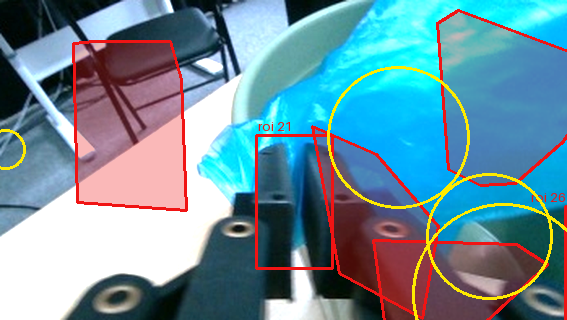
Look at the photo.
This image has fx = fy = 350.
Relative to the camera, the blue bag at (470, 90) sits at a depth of 10.6 cm.
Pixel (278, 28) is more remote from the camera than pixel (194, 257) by 170.8 cm.
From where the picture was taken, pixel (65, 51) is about 155.2 cm away.
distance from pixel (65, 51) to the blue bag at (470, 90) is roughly 185.2 cm
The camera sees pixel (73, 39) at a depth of 156.1 cm.
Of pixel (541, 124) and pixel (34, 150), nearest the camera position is pixel (541, 124).
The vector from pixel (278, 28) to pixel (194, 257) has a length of 191.3 cm.
